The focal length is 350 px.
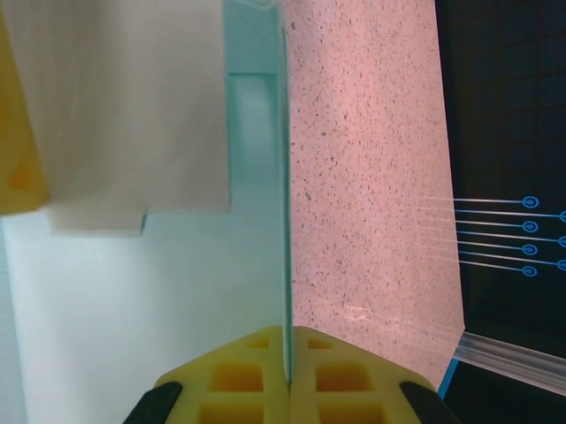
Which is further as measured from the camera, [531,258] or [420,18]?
[531,258]

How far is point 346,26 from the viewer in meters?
0.257

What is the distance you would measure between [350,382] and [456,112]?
0.458m

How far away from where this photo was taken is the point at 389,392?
0.060 meters

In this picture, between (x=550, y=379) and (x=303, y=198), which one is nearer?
(x=303, y=198)

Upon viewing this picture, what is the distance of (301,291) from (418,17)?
304 millimetres

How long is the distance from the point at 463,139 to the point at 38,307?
483mm

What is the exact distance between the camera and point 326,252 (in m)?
0.262

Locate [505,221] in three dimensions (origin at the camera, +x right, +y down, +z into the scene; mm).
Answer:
(304, 8, 472)

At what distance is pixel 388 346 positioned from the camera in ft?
1.177

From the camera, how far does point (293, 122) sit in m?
0.222

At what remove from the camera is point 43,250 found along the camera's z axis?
0.126 meters

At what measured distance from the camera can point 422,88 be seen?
1.213 ft

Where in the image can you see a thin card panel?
(285, 177)

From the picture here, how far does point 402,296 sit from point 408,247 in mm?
53

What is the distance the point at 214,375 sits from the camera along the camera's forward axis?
2.69 inches

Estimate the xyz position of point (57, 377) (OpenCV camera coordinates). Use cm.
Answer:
(-8.8, 6.3, 13.3)

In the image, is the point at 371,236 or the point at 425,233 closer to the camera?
the point at 371,236
